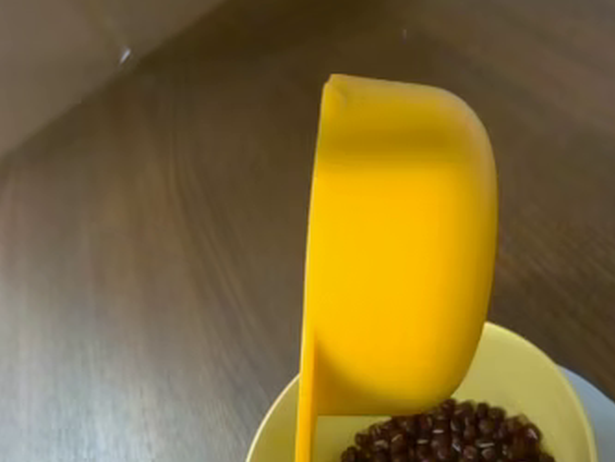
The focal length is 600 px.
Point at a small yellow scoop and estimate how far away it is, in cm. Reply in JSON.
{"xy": [405, 185], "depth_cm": 9.6}
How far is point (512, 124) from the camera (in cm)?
40.2
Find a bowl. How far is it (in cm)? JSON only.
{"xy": [516, 381], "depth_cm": 21.7}
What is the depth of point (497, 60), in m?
0.46
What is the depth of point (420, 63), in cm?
50.1
